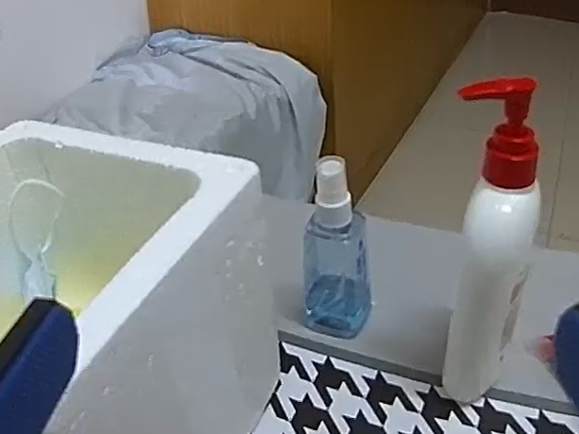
If I'm looking through this camera, how far away is the blue spray bottle at <337, 281>? Report lengths in inches.
14.4
Width of the blue spray bottle at <337, 281> please. Report lengths in inches.
1.5
Depth to the white foam box at <159, 269>, please. Report lengths in inches.
8.3
